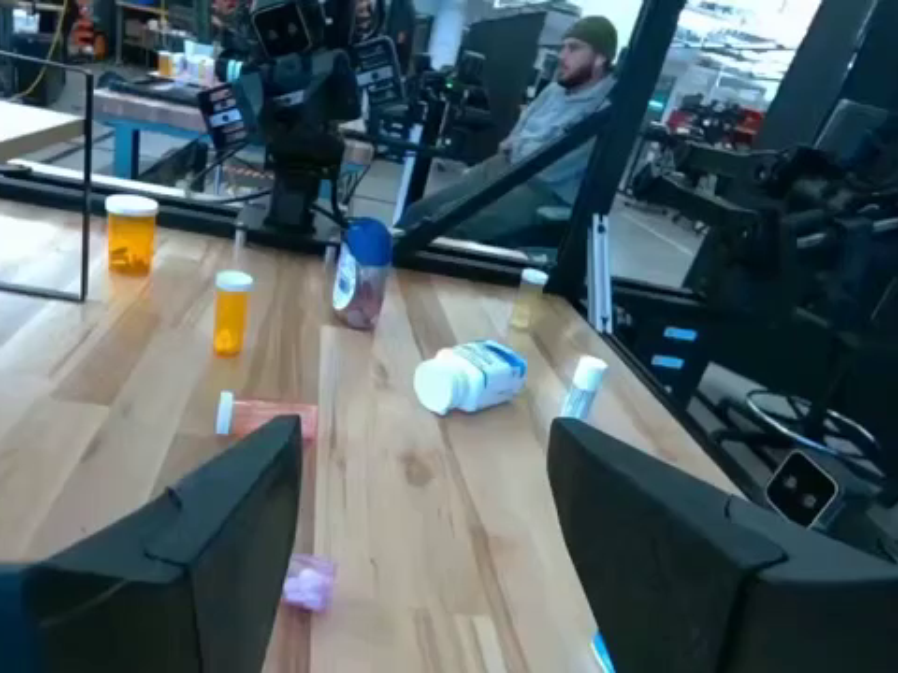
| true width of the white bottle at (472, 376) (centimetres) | 5.3 |
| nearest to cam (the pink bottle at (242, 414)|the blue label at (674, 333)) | pink bottle |
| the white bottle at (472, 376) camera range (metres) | 0.456 |
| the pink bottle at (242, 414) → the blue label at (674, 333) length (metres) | 0.661 |
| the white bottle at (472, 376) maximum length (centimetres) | 9.0 |
